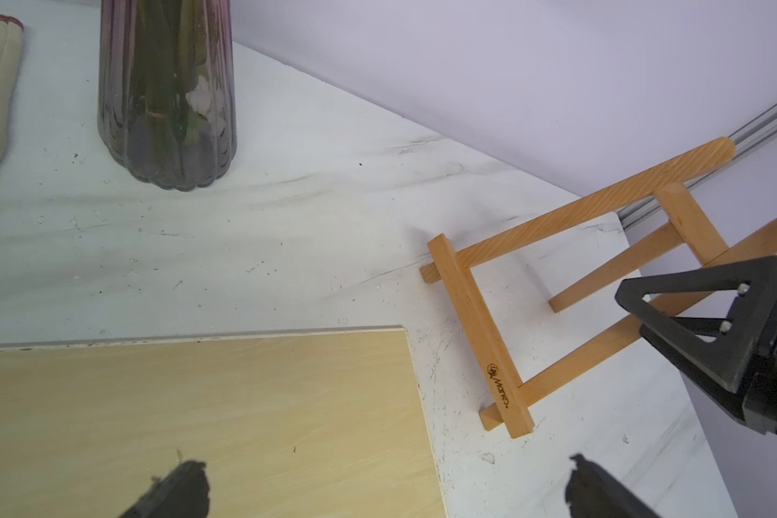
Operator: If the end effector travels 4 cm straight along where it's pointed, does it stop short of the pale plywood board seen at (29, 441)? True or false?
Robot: True.
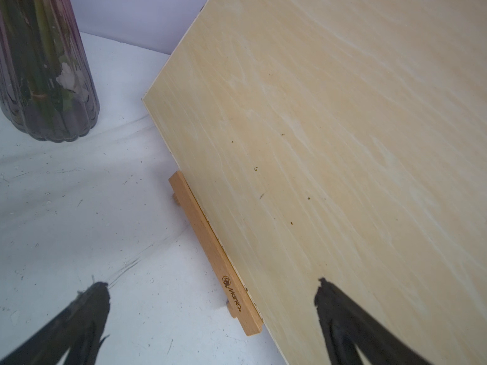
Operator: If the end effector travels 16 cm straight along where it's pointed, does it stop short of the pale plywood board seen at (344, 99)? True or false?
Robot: False.
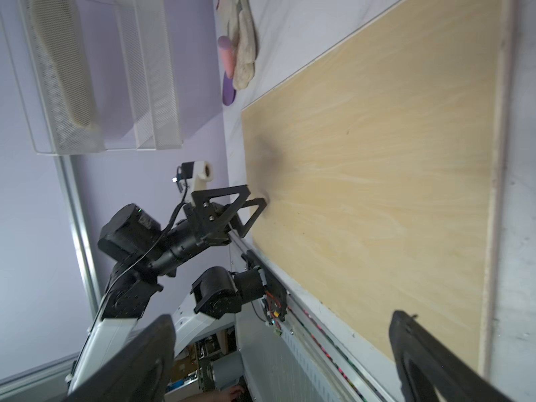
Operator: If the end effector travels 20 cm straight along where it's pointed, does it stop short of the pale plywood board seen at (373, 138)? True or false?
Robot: False.
